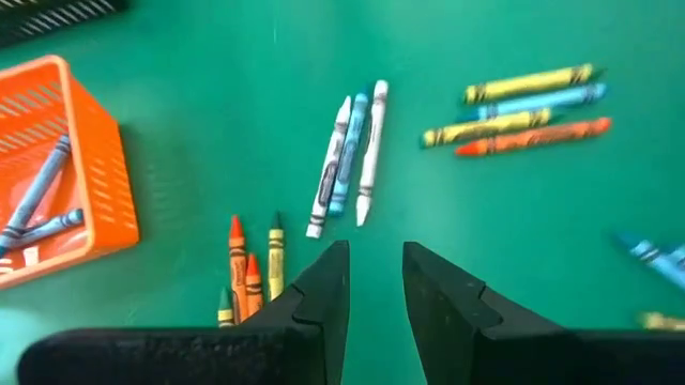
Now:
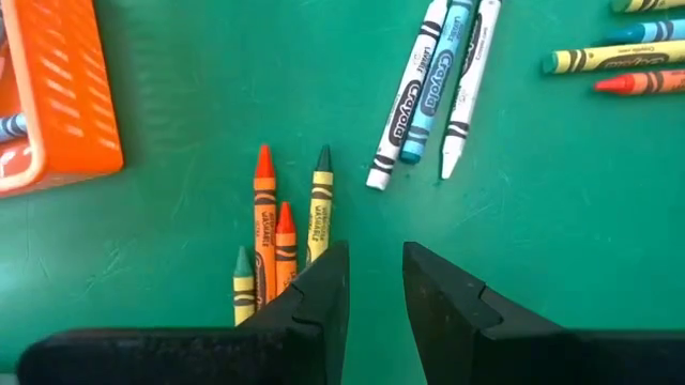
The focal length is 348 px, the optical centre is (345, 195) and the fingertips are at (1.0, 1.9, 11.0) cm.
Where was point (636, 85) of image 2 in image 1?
[480, 149]
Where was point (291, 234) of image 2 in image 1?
[256, 275]
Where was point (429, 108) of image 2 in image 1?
[344, 179]
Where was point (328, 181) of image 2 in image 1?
[279, 235]
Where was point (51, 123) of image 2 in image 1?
[98, 216]
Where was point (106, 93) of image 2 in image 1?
[128, 193]
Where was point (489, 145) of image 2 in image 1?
[389, 199]
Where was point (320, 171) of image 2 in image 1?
[274, 229]
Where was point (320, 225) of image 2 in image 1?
[276, 267]
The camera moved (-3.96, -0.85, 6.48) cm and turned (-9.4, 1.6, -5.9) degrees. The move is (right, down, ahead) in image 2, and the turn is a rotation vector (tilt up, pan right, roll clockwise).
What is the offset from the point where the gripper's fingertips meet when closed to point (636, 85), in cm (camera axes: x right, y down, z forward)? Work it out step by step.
Same point in image 1: (480, 149)
Lens distortion: small
With the camera's turn undone = (480, 149) rotated by (9.4, -1.6, 5.9) degrees = (480, 104)
Disparity in x = 480 − 636 = -156 px
Pixels from centre = 480 − 345 = 135 px
Depth = (focal length × move right − pixels from centre × move ahead) ÷ disparity = (348 × (-3.96) − 135 × 6.48) ÷ (-156) = (-1378.08 − 874.8) ÷ (-156) = -2252.88 ÷ (-156) = 14.4 cm
Right of the camera ≈ 12.2 cm
Down from the camera ≈ -4.7 cm
Offset = (right, down, depth) − fingertips = (12.2, -4.7, 14.4) − (1.0, 1.9, 11.0) = (11.2, -6.6, 3.4) cm
Between the fingers? no
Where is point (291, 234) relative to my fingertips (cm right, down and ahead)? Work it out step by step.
Same point in image 1: (256, 275)
Lens distortion: small
With the camera's turn undone = (256, 275) rotated by (9.4, -1.6, 5.9) degrees = (243, 207)
Disparity in x = 243 − 291 = -48 px
Pixels from centre = 243 − 345 = -102 px
Depth = (focal length × move right − pixels from centre × move ahead) ÷ disparity = (348 × (-3.96) − (-102) × 6.48) ÷ (-48) = (-1378.08 − (-660.96)) ÷ (-48) = -717.12 ÷ (-48) = 14.9 cm
Right of the camera = (x − centre x) × depth ÷ focal length = (291 − 345) × 14.9 ÷ 348 = -2.3 cm
Down from the camera = (y − centre y) × depth ÷ focal length = (234 − 195) × 14.9 ÷ 348 = 1.7 cm
Offset = (right, down, depth) − fingertips = (-2.3, 1.7, 14.9) − (1.0, 1.9, 11.0) = (-3.3, -0.2, 3.9) cm
Between the fingers? no
